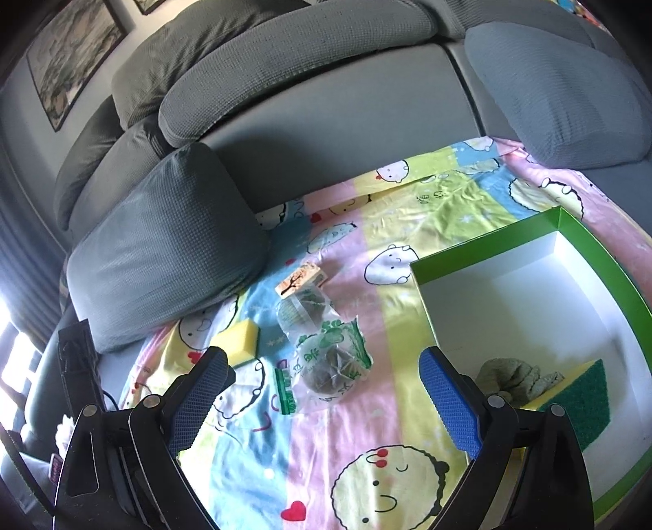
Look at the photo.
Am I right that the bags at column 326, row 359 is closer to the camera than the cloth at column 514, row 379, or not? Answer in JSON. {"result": false}
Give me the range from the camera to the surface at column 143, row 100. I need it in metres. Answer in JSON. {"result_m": 0.414}
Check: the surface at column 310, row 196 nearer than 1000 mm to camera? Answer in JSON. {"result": true}
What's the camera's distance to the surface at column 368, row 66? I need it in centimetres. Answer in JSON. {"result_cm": 40.6}
